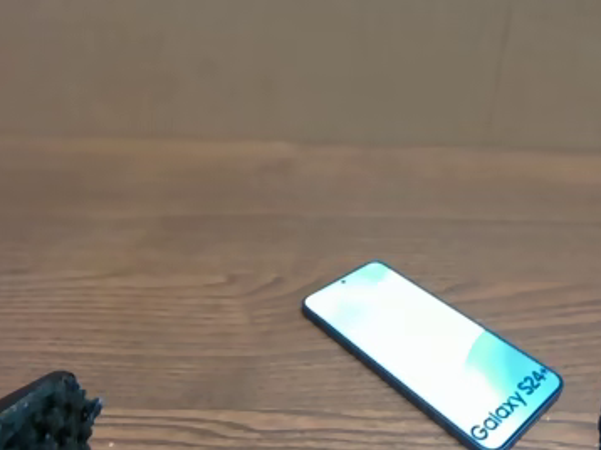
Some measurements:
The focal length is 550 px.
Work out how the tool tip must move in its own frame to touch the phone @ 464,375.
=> Right: 6.5 centimeters / down: 15.2 centimeters / forward: 17.0 centimeters
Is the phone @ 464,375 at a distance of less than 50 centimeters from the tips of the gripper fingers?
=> Yes
